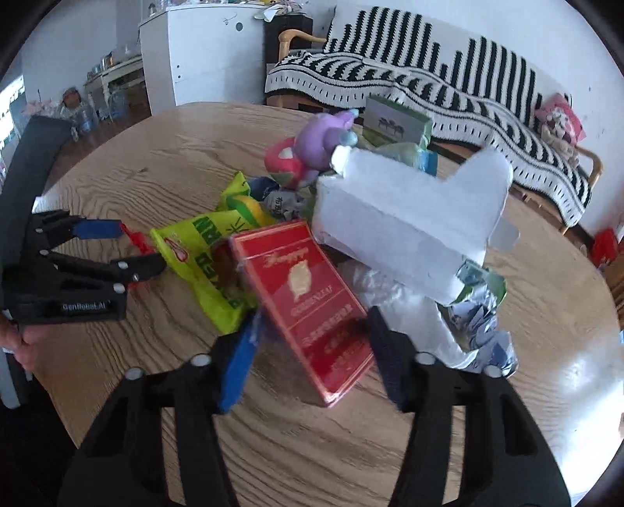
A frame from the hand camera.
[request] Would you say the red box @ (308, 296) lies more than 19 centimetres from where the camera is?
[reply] No
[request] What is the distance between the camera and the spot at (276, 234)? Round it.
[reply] 12 centimetres
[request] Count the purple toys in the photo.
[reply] One purple toy.
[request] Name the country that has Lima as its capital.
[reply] Lima is the capital of Peru.
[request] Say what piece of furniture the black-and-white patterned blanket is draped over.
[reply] The black-and-white patterned blanket is draped over a sofa with wooden arms.
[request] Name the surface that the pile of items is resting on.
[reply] A round wooden table.
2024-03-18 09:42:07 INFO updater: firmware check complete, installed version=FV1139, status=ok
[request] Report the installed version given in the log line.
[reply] The installed version is FV1139.
